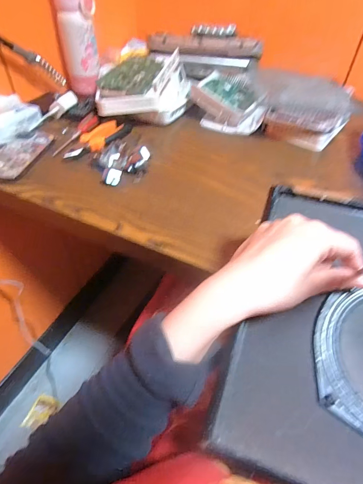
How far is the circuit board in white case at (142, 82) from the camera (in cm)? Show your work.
Edge pixels: (96, 87), (190, 87)
Actual span parallel to the image plane: about 19.4 cm
Span in the image = 190 - 96 = 94 px
Focal length: about 310 px
Distance = focal length * actual span / span in the image = 310 * 19.4 / 94 = 64.0 cm
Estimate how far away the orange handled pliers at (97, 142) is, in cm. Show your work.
Edge pixels: (64, 159), (128, 124)
Actual span parallel to the image plane: about 13.3 cm
Span in the image = sqrt((128 - 64)^2 + (159 - 124)^2) = 73 px
Distance = focal length * actual span / span in the image = 310 * 13.3 / 73 = 56.5 cm
